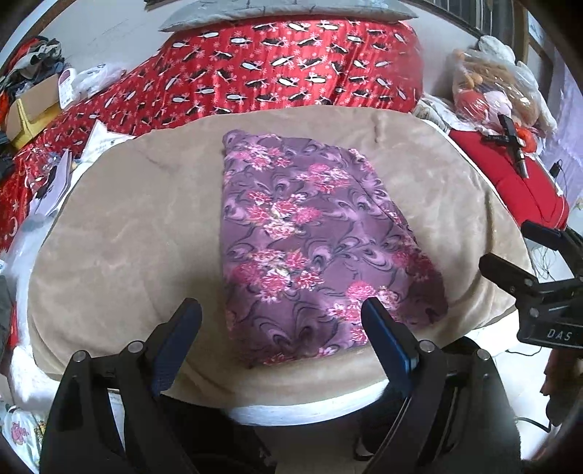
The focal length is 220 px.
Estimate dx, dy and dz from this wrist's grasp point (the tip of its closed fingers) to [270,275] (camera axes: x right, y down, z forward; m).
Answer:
(-0.010, -0.003, 0.068)

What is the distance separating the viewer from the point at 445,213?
0.941ft

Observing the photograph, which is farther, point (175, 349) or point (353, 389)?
point (353, 389)

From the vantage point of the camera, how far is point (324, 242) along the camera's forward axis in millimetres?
219

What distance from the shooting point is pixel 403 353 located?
0.065 m

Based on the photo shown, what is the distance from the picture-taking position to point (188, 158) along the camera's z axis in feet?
1.206

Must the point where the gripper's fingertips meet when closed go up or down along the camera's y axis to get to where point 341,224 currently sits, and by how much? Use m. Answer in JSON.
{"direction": "up", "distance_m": 0.052}

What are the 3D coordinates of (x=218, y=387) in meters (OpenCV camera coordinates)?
(-0.063, 0.148, 0.185)

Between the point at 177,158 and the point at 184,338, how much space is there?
1.259 ft

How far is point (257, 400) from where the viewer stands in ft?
0.600

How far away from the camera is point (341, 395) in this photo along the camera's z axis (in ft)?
0.583

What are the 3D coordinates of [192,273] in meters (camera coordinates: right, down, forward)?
(-0.101, 0.038, 0.237)

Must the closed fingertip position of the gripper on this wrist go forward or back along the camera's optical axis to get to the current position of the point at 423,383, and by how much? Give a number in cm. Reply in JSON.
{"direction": "back", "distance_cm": 8.2}

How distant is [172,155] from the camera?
379 mm

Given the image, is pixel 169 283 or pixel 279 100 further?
pixel 279 100

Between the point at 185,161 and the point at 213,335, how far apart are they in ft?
1.005

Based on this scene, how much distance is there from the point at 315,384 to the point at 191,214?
0.828 ft

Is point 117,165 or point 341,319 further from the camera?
point 117,165

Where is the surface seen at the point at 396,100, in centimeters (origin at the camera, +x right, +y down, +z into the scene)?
(36.8, -44.8, 55.0)

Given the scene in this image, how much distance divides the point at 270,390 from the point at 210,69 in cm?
68.2

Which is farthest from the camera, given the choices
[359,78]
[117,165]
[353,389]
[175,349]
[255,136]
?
[359,78]

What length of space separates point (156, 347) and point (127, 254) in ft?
0.829

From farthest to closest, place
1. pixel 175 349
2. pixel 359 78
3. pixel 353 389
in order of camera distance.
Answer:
1. pixel 359 78
2. pixel 353 389
3. pixel 175 349

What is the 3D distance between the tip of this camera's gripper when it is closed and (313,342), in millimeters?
76

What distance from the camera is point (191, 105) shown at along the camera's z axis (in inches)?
20.76

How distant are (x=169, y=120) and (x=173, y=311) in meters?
0.595

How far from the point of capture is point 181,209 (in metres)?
0.292
